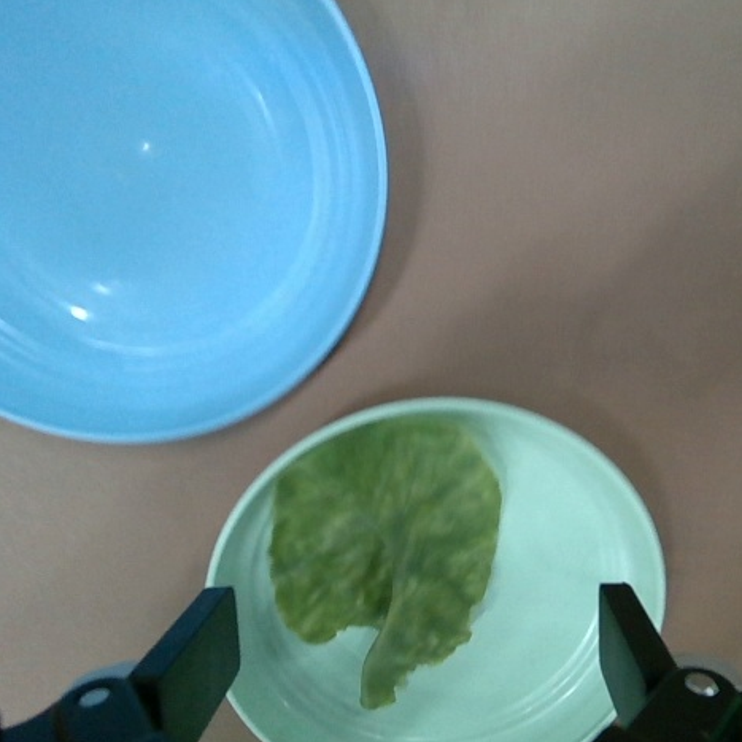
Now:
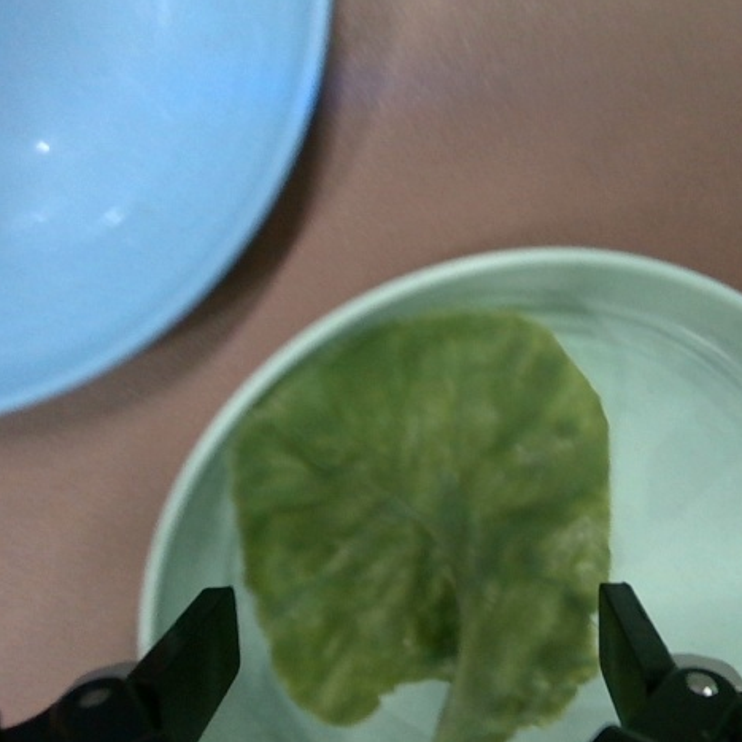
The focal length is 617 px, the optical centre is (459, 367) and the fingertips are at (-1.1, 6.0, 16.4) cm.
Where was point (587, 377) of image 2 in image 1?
[492, 468]
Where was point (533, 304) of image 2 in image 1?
[467, 423]
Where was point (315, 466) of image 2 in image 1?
[323, 492]
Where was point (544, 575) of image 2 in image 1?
[447, 577]
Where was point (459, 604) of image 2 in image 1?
[393, 585]
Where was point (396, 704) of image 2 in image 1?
[345, 637]
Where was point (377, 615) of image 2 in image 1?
[343, 583]
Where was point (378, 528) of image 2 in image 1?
[353, 533]
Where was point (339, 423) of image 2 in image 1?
[341, 471]
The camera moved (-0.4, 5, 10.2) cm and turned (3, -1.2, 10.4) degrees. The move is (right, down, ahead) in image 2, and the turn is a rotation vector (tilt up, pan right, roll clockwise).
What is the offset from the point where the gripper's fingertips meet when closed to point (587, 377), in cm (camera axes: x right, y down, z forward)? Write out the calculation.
In image 1: (492, 468)
Lens distortion: small
Without the rotation = (492, 468) rotated by (-3, 1.2, -10.4) degrees = (526, 493)
Disparity in y = 493 − 377 = 116 px
Pixels from centre = 493 − 367 = 126 px
Depth = (focal length × move down − pixels from centre × move ahead) ÷ disparity = (617 × 5 − 126 × 10.2) ÷ 116 = (3085 − 1285.2) ÷ 116 = 1799.8 ÷ 116 = 15.5 cm
Right of the camera = (x − centre x) × depth ÷ focal length = (587 − 459) × 15.5 ÷ 617 = 3.2 cm
Down from the camera = (y − centre y) × depth ÷ focal length = (377 − 367) × 15.5 ÷ 617 = 0.3 cm
From the fingertips = (right, down, depth) − fingertips = (3.2, 0.3, 15.5) − (-1.1, 6.0, 16.4) = (4.3, -5.7, -0.9) cm
Between the fingers? no
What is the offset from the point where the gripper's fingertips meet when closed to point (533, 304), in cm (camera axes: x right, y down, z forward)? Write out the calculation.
In image 1: (467, 423)
Lens distortion: small
Without the rotation = (467, 423) rotated by (-3, 1.2, -10.4) degrees = (493, 452)
Disparity in y = 452 − 304 = 148 px
Pixels from centre = 452 − 367 = 85 px
Depth = (focal length × move down − pixels from centre × move ahead) ÷ disparity = (617 × 5 − 85 × 10.2) ÷ 148 = (3085 − 867) ÷ 148 = 2218 ÷ 148 = 15.0 cm
Right of the camera = (x − centre x) × depth ÷ focal length = (533 − 459) × 15.0 ÷ 617 = 1.8 cm
Down from the camera = (y − centre y) × depth ÷ focal length = (304 − 367) × 15.0 ÷ 617 = -1.5 cm
From the fingertips = (right, down, depth) − fingertips = (1.8, -1.5, 15.0) − (-1.1, 6.0, 16.4) = (2.9, -7.5, -1.4) cm
Between the fingers? no
